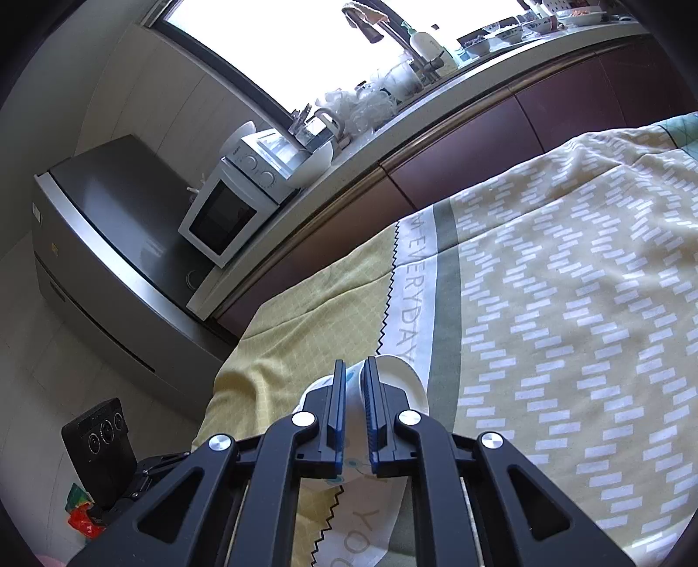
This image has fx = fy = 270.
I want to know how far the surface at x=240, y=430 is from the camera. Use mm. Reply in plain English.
281 mm or so.
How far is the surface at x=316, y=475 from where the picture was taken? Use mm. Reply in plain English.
I'd say 67 mm.
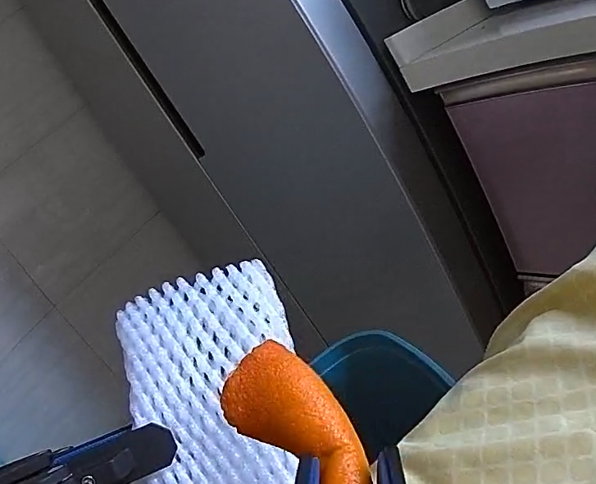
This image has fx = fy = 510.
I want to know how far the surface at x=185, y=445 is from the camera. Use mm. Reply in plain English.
187 mm or so.
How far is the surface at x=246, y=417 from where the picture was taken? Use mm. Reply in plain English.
I'd say 131 mm.
